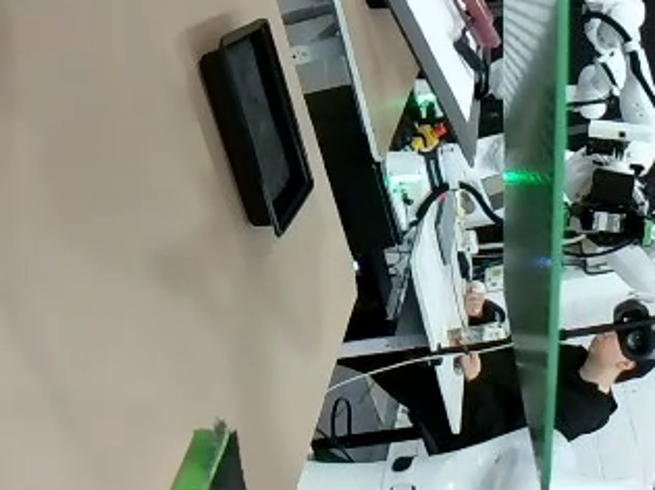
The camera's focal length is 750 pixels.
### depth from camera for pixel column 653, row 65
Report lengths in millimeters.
4362 millimeters

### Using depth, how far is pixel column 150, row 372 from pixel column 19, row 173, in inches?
6.6 inches

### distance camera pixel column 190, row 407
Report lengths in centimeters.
53.2 centimeters

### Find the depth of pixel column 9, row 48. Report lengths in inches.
15.6 inches

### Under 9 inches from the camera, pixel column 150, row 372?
No

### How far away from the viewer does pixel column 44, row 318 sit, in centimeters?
39.7 centimeters

